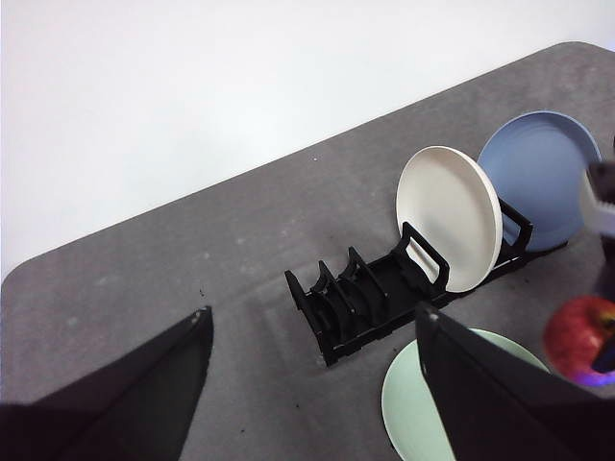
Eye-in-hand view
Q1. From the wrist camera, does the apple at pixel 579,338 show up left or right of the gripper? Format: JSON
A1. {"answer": "right"}

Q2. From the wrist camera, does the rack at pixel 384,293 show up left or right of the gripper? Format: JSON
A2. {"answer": "right"}

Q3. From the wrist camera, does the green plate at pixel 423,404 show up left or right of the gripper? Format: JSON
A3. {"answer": "right"}

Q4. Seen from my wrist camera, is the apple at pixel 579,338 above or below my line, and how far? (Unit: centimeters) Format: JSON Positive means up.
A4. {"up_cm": -13.2}

